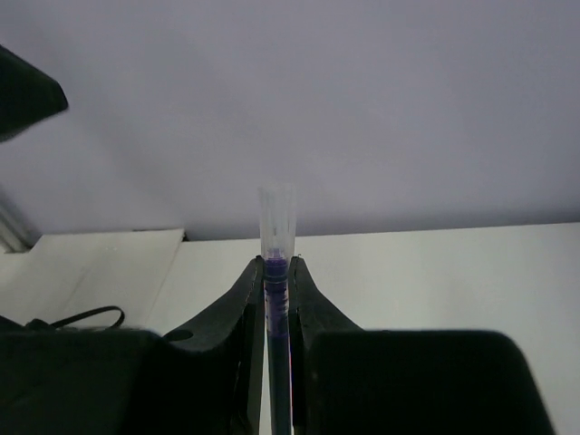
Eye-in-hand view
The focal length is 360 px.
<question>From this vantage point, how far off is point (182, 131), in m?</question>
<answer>0.454 m</answer>
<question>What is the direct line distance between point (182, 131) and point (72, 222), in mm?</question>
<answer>288 mm</answer>
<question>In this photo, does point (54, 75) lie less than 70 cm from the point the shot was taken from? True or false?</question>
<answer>True</answer>
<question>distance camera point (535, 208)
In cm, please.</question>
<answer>47.8 cm</answer>
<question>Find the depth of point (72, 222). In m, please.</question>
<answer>0.589 m</answer>
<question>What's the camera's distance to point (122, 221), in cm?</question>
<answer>57.5 cm</answer>
